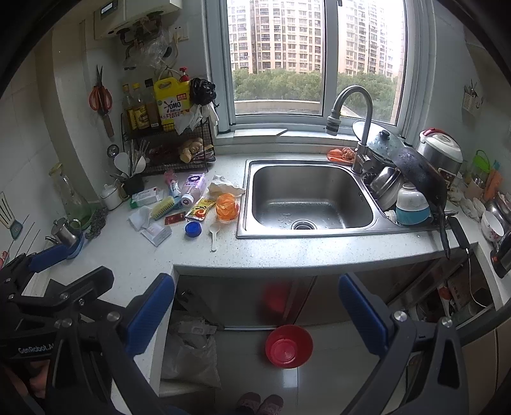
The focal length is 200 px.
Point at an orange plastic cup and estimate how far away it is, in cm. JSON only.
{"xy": [227, 207], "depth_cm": 49.3}
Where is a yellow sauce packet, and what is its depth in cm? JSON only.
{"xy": [200, 209], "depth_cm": 55.3}
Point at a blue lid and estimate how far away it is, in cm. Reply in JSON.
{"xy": [192, 229], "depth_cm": 48.6}
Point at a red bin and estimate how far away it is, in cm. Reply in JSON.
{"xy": [288, 345], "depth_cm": 85.0}
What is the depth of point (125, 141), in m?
0.649
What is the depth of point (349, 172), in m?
0.696
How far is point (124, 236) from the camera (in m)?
0.498
